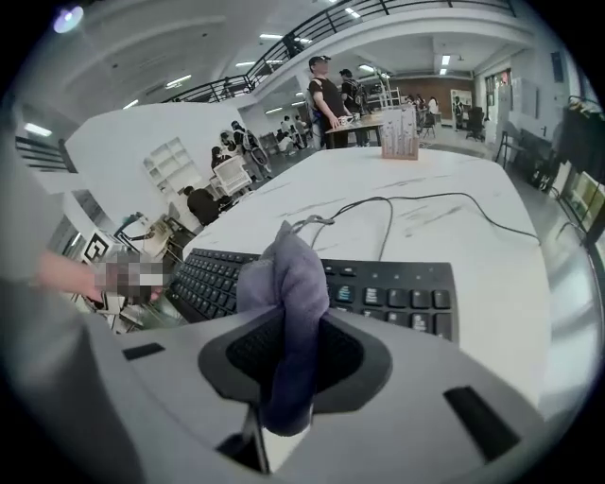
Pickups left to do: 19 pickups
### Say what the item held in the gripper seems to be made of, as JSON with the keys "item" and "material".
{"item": "bunched item in the gripper", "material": "soft fabric"}

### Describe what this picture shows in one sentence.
A wide-angle view from a gripper shows it at a pale, veined table in a large indoor room, with several people in the background.

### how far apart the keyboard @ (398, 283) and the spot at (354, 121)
2.048 m

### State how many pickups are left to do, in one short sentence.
There are 19 pickups left to do.

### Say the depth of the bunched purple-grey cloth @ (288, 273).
0.101 m

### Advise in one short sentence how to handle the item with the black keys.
Lift it by its edges and avoid pressing the keys or tugging its cable.

